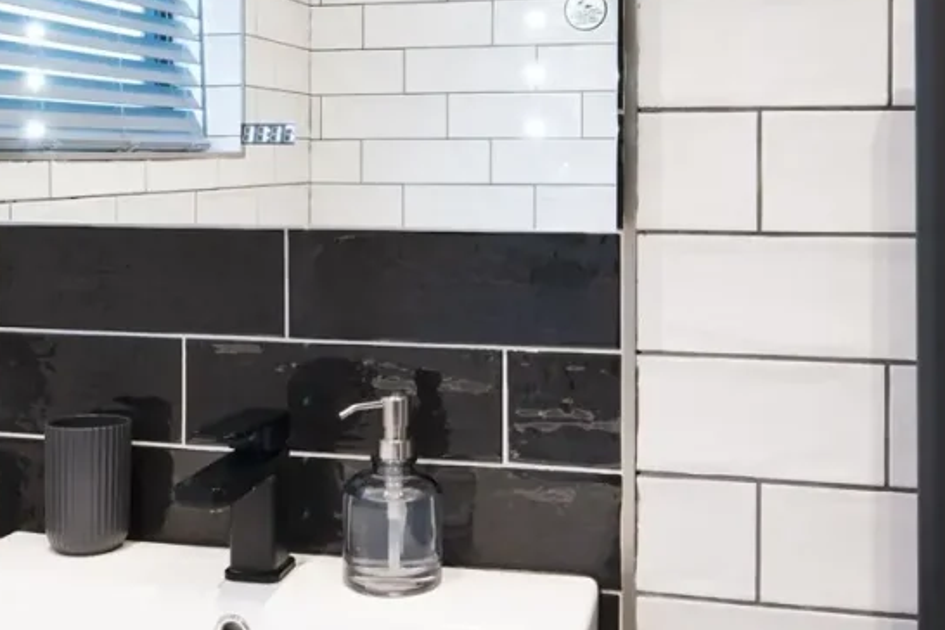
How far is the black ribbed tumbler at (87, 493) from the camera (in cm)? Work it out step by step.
Opposite edges: (87, 413), (87, 556)
Real size ≈ 12.3 cm
Size in pixels = 556 - 413 = 143 px
Focal length ≈ 1280 px
Distance = focal length · real size / size in pixels = 1280 · 12.3 / 143 = 110.1 cm
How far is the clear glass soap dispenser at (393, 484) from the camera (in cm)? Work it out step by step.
Opposite edges: (384, 395), (396, 597)
Real size ≈ 16.0 cm
Size in pixels = √((396 - 384)² + (597 - 395)²) = 202 px
Distance = focal length · real size / size in pixels = 1280 · 16.0 / 202 = 101.4 cm
